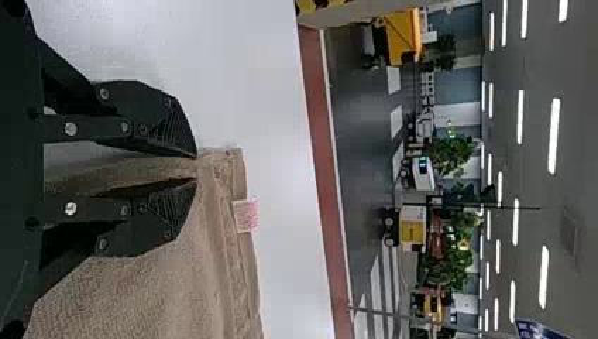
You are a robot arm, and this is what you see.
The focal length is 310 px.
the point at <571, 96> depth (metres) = 4.395
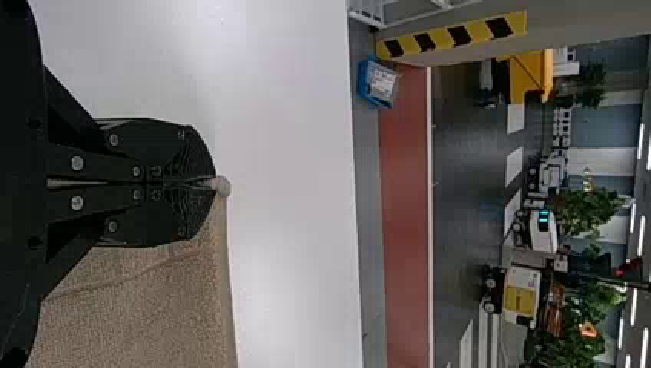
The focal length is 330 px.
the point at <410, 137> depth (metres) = 2.604
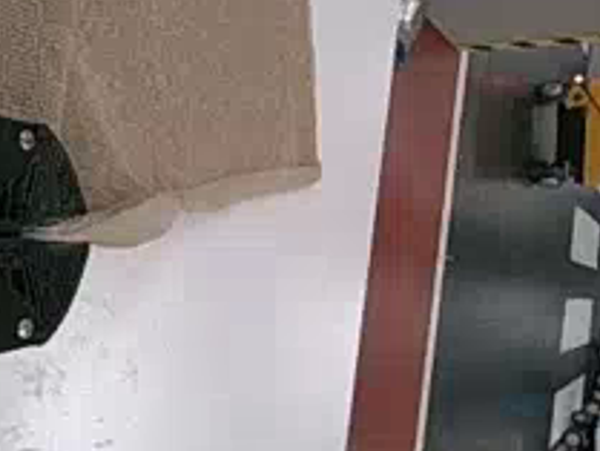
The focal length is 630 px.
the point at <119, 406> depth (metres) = 0.321
